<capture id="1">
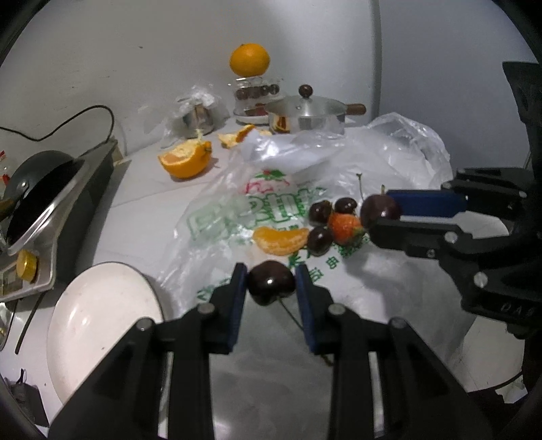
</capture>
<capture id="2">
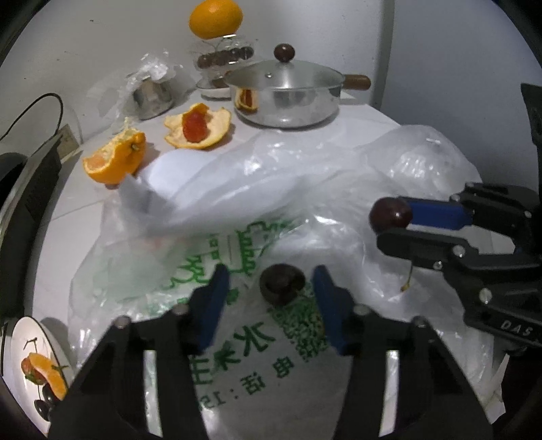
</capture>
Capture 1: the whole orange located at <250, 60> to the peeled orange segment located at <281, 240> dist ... 0.408 m
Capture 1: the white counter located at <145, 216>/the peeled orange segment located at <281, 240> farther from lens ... the white counter
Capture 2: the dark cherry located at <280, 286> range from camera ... 0.113 m
